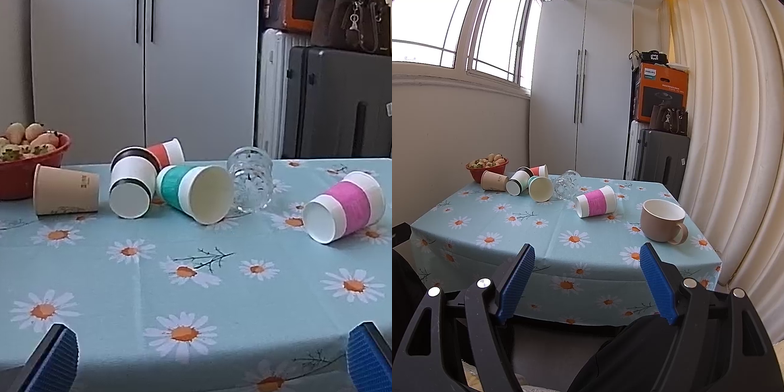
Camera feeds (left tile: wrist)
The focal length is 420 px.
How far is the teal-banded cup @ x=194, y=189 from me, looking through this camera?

about 49.9 cm

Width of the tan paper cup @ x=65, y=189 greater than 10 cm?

no

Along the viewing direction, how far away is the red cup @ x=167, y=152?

about 60.8 cm

